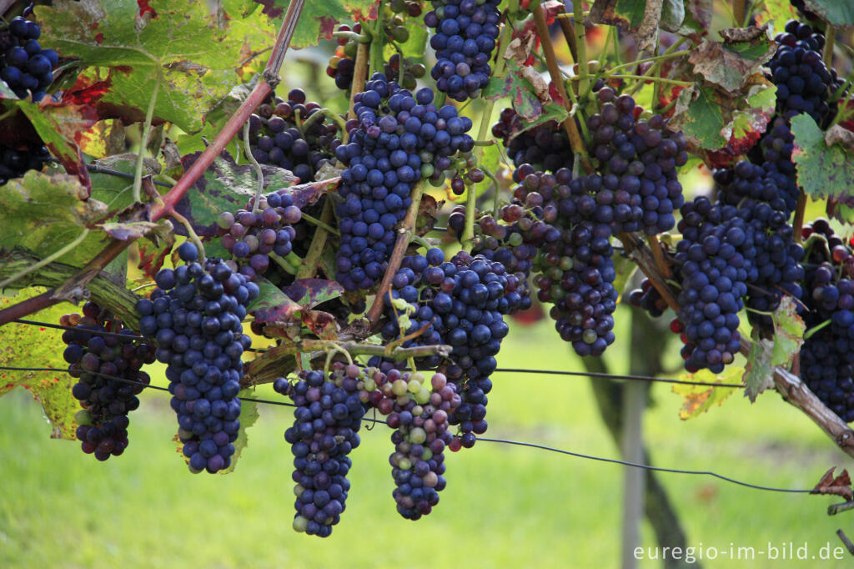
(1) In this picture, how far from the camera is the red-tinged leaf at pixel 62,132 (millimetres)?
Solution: I'd estimate 686 mm.
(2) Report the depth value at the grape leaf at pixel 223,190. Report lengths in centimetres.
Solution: That's 75.8 cm.
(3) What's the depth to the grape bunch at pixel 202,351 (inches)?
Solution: The depth is 27.4 in.
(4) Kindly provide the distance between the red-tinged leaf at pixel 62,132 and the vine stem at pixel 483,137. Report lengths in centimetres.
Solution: The distance is about 30.0 cm.
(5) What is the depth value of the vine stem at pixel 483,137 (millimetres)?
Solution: Estimated at 830 mm.
